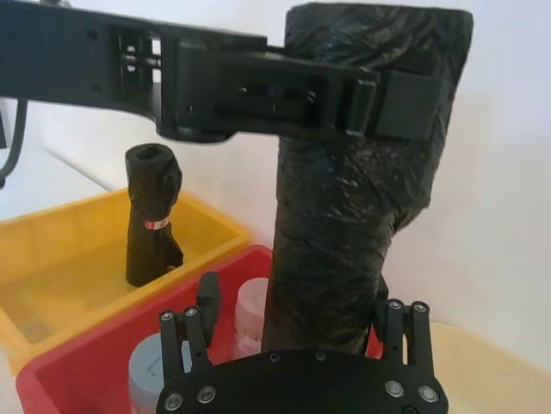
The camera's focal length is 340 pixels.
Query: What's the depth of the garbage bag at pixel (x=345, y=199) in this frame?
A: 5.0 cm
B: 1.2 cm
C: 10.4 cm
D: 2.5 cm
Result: C
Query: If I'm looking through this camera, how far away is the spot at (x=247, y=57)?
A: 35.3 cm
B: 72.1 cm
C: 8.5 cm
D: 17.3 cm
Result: C
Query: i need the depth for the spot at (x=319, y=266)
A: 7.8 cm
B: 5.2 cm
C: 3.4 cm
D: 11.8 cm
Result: D
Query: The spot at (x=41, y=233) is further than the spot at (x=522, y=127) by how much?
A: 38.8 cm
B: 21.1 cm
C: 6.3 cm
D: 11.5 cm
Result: D
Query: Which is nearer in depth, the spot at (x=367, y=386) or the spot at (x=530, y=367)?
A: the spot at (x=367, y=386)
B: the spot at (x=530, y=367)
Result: A
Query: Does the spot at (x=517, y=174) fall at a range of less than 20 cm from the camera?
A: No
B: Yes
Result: A
